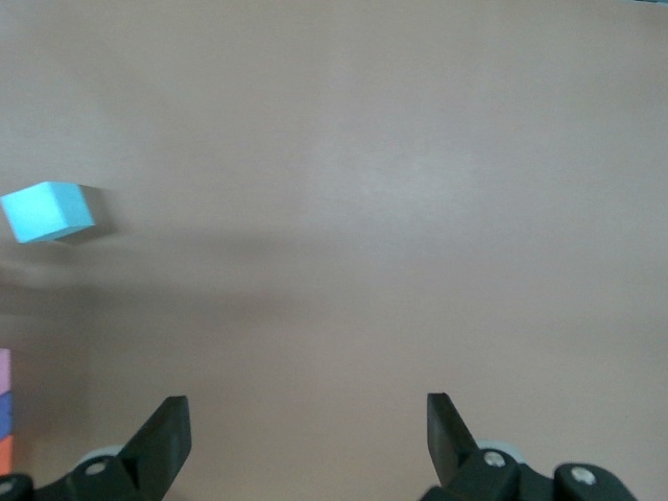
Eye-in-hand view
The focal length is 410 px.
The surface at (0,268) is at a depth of 54 centimeters.
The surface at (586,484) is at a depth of 9 centimeters.
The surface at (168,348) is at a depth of 56 centimeters.
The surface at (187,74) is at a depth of 52 centimeters.
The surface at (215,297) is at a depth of 56 centimeters.
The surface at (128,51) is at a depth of 52 centimeters.
